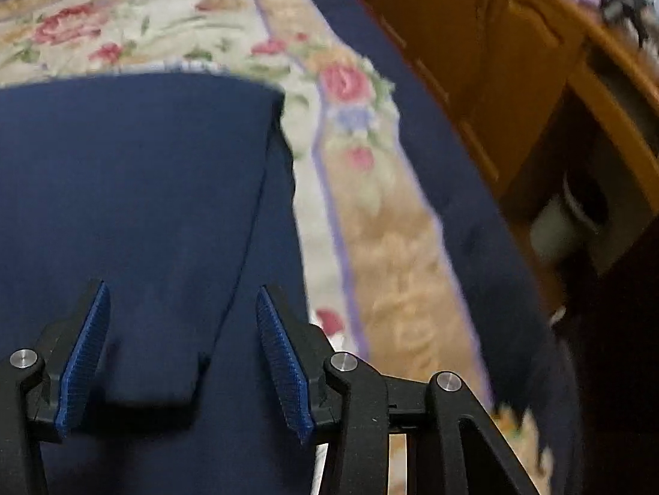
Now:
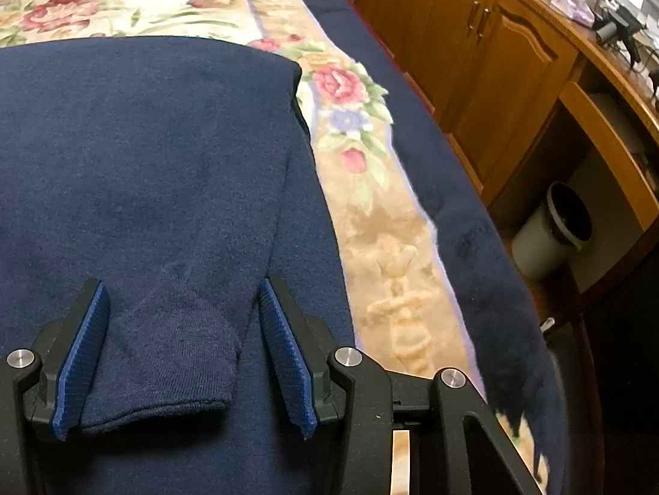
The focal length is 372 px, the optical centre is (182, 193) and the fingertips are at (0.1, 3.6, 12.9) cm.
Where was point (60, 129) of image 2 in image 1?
[65, 159]
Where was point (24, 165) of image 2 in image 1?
[37, 192]
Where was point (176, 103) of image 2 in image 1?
[165, 134]
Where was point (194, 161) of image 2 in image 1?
[182, 185]
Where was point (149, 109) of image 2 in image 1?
[142, 139]
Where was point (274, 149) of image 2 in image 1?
[251, 175]
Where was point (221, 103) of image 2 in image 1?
[205, 134]
